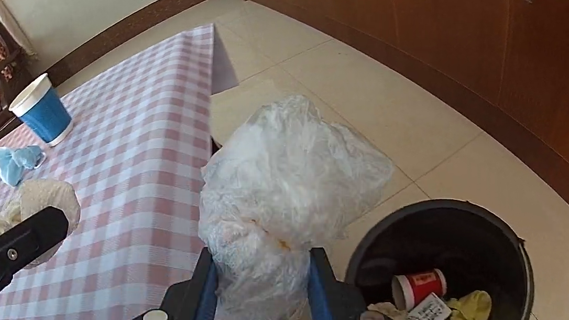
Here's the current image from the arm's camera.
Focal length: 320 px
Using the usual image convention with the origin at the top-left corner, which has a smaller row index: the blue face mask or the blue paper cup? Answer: The blue paper cup.
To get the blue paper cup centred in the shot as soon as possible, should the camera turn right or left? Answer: Left.
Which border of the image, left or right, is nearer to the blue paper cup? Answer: Left.
